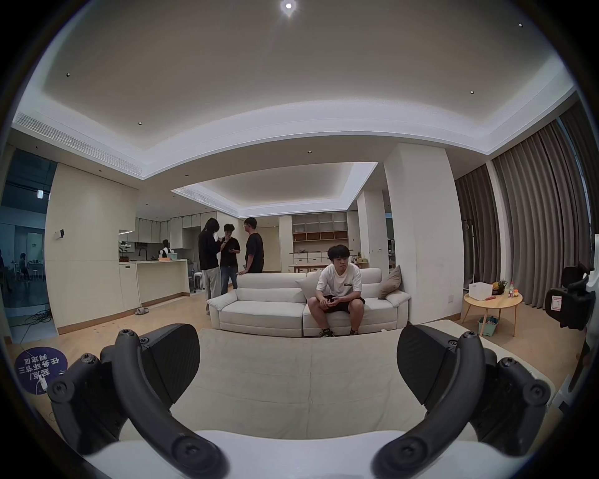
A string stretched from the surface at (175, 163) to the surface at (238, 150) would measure 1.06 m.
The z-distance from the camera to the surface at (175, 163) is 2.04 m.
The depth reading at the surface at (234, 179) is 3.61 m.
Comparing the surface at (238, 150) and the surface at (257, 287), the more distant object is the surface at (257, 287).
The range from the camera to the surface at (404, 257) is 2.04 m.
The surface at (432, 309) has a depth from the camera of 1.67 m.
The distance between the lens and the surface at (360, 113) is 1.73 m.
